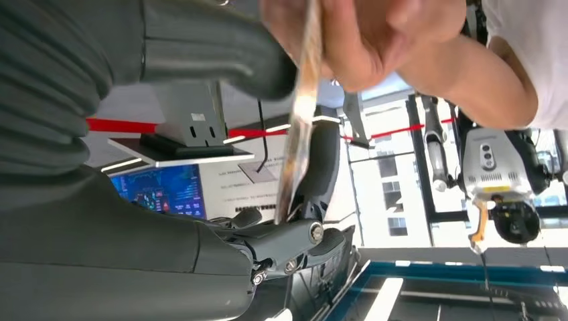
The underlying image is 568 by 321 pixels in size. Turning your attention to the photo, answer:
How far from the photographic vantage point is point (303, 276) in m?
2.627

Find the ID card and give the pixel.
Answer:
(299, 114)
